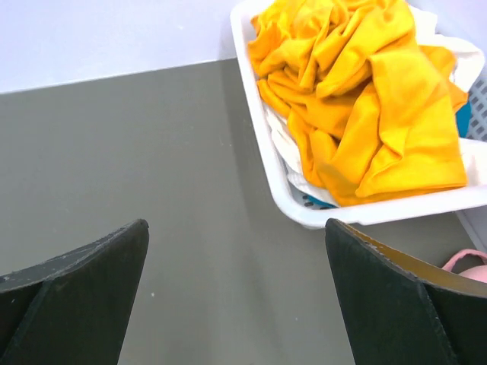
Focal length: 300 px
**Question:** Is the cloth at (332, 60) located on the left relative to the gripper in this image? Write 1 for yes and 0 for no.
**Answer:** 0

